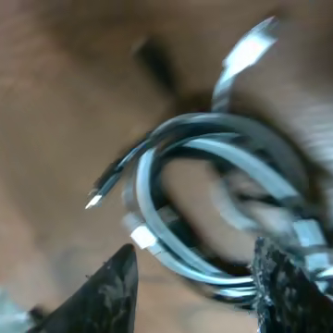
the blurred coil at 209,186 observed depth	182 mm
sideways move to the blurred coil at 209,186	13 mm right
